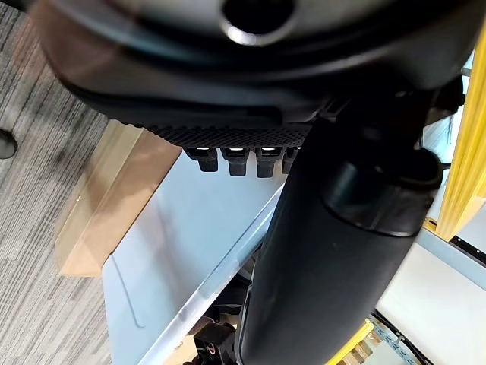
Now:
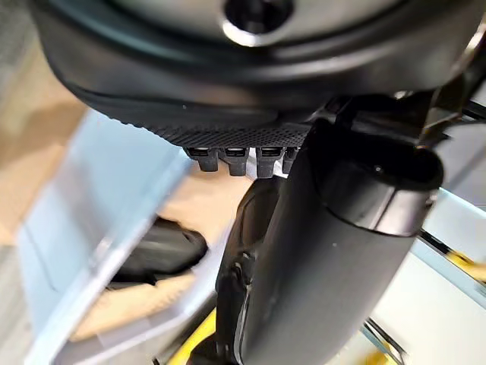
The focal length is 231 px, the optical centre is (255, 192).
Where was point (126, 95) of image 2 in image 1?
on the gripper
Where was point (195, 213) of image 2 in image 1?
hidden
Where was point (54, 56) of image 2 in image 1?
on the gripper
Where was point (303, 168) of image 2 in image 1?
on the gripper
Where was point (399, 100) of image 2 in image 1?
on the gripper
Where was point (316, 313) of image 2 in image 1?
moved
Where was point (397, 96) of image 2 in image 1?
on the gripper
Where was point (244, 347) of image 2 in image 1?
on the gripper
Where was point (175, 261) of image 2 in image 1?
hidden
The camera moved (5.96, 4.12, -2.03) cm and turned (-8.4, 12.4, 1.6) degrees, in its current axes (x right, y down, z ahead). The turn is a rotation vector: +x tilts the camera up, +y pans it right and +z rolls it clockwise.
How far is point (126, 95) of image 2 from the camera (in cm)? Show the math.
Same point in image 1: it moves with the camera, so can't triangulate
Depth ≈ 5.2 cm
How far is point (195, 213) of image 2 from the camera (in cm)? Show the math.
Same point in image 1: hidden, so can't triangulate
Depth ≈ 51.0 cm
